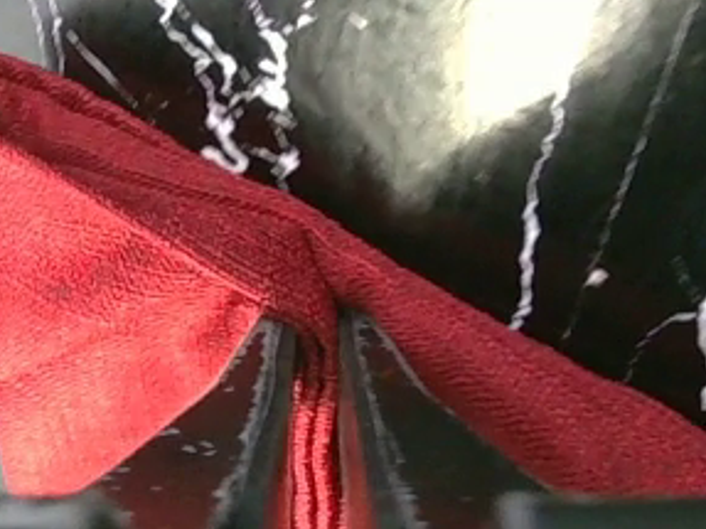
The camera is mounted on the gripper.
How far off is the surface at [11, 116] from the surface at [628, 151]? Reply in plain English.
Measured in 3D, the distance from the surface at [628, 151] to the surface at [11, 116] is 0.102 m.
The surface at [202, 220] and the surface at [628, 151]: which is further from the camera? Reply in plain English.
Comparing how far the surface at [202, 220] and the surface at [628, 151] are from the camera, the farther is the surface at [202, 220].
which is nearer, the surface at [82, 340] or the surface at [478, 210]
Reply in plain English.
Out of the surface at [82, 340] and the surface at [478, 210], closest to the camera is the surface at [478, 210].
